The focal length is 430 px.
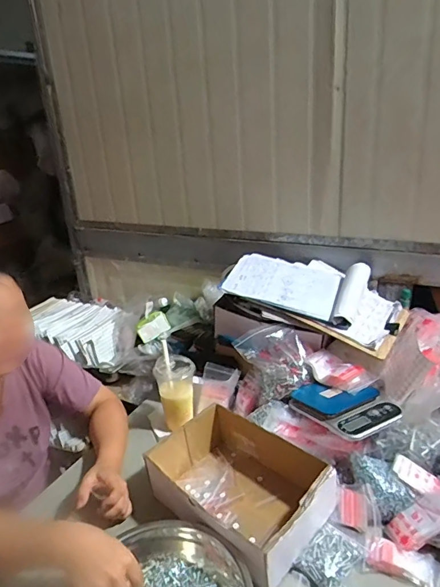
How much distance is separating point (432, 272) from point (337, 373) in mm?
388

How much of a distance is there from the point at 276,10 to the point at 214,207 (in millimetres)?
508

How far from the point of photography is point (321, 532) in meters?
0.71

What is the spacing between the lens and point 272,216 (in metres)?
1.20

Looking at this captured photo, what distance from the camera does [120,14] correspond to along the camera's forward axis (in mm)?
1180

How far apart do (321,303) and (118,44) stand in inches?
35.95

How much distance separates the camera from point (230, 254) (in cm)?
130.0

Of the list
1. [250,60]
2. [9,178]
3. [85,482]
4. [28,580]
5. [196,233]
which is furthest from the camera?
[9,178]

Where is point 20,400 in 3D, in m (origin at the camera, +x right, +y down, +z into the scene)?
(-0.423, 0.227, 0.921)

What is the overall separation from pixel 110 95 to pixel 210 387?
0.89 m

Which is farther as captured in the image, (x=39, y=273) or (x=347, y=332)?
(x=39, y=273)

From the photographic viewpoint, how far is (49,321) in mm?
1448

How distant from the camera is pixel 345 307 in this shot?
98.9 centimetres

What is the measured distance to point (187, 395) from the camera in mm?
972

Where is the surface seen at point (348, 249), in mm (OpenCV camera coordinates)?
(335, -114, 1130)

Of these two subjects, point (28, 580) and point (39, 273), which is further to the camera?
point (39, 273)

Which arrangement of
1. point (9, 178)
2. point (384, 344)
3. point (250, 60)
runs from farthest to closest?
point (9, 178) > point (250, 60) > point (384, 344)

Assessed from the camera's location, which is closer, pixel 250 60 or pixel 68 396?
pixel 68 396

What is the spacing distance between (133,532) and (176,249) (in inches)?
33.15

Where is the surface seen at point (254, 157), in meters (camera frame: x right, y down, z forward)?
(0.092, -0.364, 1.160)

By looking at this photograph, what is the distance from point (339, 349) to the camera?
3.348 feet

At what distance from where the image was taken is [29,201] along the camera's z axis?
8.410ft

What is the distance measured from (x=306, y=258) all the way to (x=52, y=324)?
0.84m
